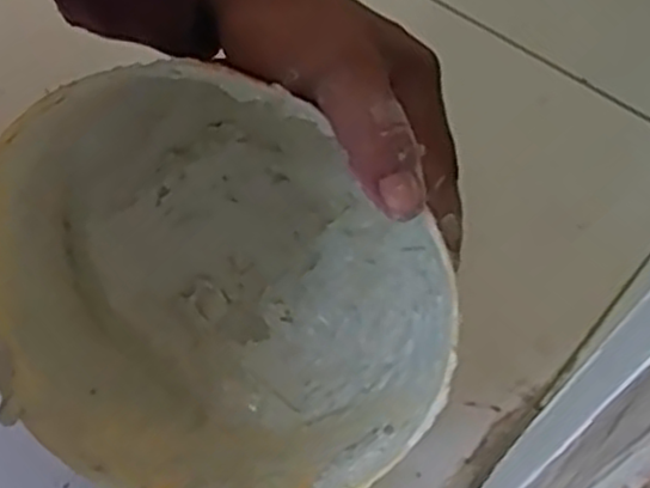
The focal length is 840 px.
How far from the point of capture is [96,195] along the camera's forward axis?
366 millimetres

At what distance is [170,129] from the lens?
1.167ft

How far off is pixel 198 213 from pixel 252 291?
0.143ft

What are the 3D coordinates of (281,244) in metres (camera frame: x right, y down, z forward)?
(-0.020, 0.000, 0.375)

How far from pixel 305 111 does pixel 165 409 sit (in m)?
0.165

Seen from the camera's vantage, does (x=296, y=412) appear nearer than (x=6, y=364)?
No

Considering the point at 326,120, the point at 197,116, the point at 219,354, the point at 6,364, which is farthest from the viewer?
the point at 219,354

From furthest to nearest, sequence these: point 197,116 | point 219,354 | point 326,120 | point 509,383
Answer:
1. point 509,383
2. point 219,354
3. point 197,116
4. point 326,120

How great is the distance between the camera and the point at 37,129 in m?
0.299

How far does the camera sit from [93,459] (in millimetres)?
313

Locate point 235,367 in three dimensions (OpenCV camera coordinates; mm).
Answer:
(-41, 57, 385)

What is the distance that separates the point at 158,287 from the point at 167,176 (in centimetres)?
5.6

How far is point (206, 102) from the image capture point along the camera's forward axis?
34.9 cm

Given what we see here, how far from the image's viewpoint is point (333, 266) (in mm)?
371

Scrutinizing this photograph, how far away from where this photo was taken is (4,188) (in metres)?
0.304

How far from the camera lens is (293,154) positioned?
13.94 inches

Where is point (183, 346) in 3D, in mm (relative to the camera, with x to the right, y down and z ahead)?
(-66, 48, 387)

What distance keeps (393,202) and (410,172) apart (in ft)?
0.035

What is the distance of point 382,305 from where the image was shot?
1.198 ft

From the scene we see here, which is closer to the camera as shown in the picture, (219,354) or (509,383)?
(219,354)

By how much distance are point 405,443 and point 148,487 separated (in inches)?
3.89

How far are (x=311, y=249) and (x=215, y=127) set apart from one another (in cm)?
6.8

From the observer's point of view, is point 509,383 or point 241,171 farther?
point 509,383
